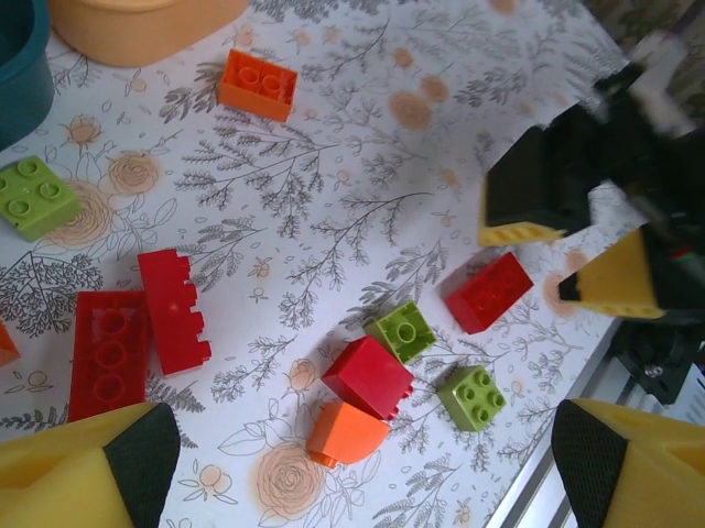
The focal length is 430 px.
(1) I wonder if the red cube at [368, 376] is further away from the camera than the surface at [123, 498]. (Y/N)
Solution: Y.
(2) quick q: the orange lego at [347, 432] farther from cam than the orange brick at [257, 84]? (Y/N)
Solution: N.
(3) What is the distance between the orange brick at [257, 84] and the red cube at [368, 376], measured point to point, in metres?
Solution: 0.206 metres.
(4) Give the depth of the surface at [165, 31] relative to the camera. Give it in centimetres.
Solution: 26.0 centimetres.
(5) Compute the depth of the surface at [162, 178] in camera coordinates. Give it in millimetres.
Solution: 267 millimetres.
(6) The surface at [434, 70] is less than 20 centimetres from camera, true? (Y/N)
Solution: N.
